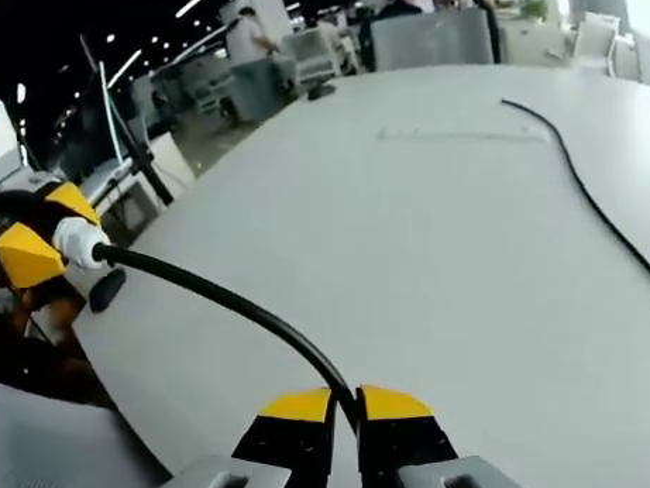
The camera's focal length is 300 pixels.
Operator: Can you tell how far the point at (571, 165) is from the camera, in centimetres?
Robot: 29.0
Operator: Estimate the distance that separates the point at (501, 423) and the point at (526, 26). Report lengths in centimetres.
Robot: 349.5
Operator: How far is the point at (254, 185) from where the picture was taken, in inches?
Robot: 21.2
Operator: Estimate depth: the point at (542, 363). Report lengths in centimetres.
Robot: 16.2
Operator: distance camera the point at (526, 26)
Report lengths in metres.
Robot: 1.885
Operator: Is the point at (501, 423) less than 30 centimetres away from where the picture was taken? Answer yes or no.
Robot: Yes.
